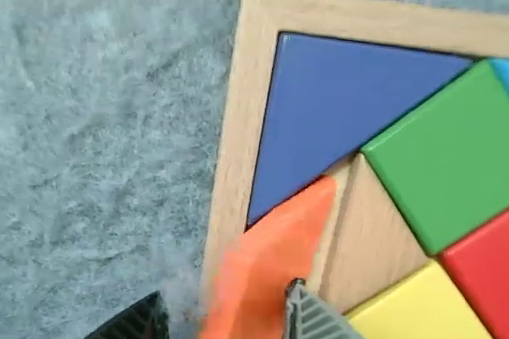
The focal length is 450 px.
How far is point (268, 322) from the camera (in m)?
0.128
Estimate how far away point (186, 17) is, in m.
0.118
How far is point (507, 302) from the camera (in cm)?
12.0
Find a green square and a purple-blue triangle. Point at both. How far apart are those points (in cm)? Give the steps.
Green square: pixel (448, 157), depth: about 11.3 cm
Purple-blue triangle: pixel (343, 107), depth: about 11.4 cm
Gap across the image: about 2.9 cm
Depth gap = 11.4 - 11.3 = 0.1 cm
Total distance = sqrt(gap across the image^2 + depth gap^2) = sqrt(2.9^2 + 0.1^2) = 2.9 cm
